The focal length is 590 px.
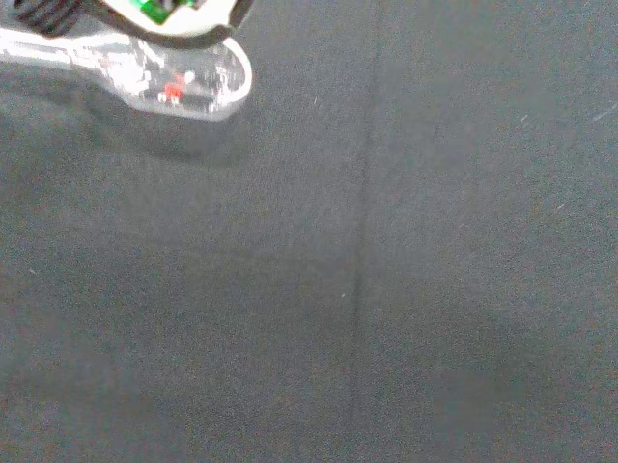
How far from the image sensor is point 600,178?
11.55 inches

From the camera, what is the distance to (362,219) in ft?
0.849

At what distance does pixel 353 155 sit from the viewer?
0.272 m

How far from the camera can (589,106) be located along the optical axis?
1.022 feet

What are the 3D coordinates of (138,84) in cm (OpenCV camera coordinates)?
(-7.7, -6.6, 26.2)

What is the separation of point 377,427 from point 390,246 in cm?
7.6

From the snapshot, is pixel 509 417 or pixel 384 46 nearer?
pixel 509 417

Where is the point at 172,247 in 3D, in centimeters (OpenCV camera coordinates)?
(-5.6, 0.6, 23.8)

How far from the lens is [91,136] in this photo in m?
0.251

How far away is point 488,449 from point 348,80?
0.578ft

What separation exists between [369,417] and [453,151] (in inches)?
5.20

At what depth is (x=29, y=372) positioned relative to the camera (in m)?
0.210

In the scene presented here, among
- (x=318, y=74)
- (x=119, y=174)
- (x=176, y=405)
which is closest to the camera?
(x=176, y=405)

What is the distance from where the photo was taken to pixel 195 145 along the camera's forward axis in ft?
0.847

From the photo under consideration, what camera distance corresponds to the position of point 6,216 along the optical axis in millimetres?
230

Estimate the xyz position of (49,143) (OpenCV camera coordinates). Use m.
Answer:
(-0.108, -0.037, 0.246)

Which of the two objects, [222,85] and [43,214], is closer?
[43,214]

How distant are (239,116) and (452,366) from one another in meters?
0.143

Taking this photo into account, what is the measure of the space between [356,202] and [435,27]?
118 millimetres

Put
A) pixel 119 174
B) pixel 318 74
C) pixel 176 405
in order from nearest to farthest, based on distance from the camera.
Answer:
pixel 176 405 → pixel 119 174 → pixel 318 74

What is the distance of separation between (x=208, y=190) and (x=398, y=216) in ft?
0.276

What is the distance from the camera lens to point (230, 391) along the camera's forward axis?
21.9cm

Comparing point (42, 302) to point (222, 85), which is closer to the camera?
point (42, 302)
